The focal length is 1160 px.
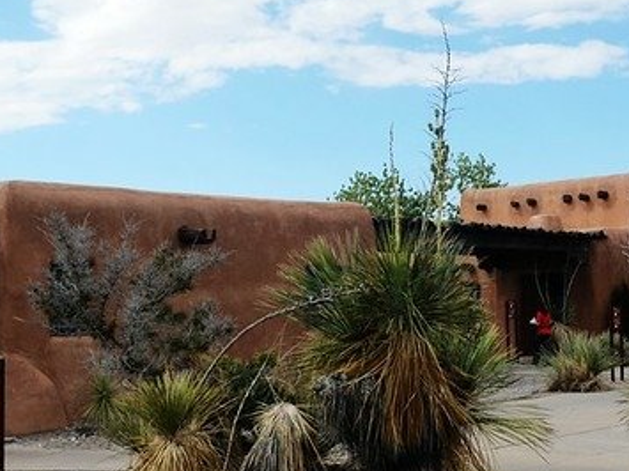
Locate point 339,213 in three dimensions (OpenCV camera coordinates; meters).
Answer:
(0.38, -0.33, 17.53)

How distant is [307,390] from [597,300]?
57.1 ft

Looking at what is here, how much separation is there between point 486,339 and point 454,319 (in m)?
0.35

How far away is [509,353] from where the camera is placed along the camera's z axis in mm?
9676

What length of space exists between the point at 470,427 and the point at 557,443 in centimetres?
242

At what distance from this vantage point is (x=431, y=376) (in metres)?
8.42

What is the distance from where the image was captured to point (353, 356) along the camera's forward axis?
8.67 m

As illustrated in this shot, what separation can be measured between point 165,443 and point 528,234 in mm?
15257

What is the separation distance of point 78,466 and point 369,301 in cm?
366

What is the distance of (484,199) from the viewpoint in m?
34.2

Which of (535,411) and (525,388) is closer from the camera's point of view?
(535,411)

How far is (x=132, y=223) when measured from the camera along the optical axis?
15010 mm

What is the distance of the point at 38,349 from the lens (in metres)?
14.2

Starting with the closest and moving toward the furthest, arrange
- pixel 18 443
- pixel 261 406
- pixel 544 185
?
pixel 261 406 < pixel 18 443 < pixel 544 185

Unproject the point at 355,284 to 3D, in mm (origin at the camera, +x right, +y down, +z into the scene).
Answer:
(304, 364, 8624)

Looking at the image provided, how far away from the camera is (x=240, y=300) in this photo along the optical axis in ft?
53.2

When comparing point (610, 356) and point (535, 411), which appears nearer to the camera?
point (535, 411)

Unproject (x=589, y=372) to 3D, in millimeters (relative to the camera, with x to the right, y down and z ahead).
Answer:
(4066, 2034, 17027)

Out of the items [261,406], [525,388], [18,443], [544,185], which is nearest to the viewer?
[261,406]

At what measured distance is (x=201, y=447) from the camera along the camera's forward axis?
25.6ft

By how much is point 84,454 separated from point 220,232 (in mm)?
4939

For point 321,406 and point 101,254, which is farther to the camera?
point 101,254

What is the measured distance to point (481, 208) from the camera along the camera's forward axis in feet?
113
